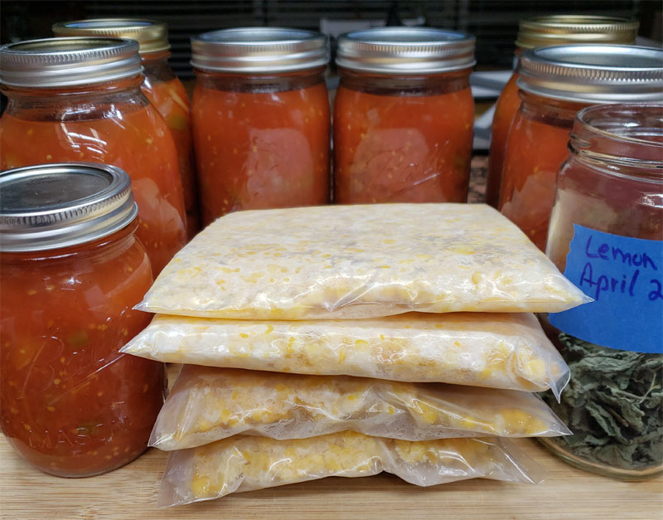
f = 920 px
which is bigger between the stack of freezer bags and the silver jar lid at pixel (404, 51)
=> stack of freezer bags
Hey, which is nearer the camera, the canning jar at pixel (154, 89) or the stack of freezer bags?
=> stack of freezer bags
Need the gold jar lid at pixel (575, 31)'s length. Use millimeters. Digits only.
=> 77
